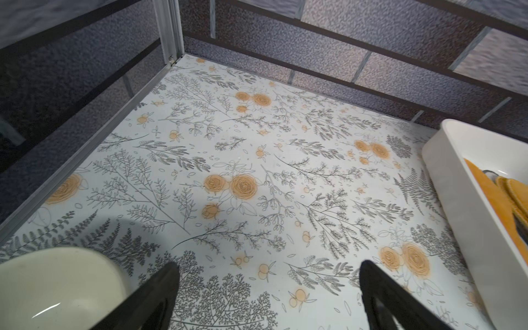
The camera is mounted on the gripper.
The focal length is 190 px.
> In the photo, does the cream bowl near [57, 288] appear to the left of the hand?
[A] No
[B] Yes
[B] Yes
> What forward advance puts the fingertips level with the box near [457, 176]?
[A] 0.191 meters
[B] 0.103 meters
[A] 0.191 meters
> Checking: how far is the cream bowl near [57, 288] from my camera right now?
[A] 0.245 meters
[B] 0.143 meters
[B] 0.143 meters
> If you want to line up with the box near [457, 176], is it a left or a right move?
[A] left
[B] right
[B] right
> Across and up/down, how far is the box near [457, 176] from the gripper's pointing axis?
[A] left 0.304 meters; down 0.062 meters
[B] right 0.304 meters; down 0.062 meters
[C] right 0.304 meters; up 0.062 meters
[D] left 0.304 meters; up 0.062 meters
[B] right 0.304 meters; down 0.062 meters
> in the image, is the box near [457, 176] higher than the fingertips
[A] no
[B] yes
[B] yes
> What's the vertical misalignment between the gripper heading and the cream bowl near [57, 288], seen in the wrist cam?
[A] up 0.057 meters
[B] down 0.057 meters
[B] down 0.057 meters
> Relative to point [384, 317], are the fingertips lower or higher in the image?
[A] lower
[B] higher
[B] higher
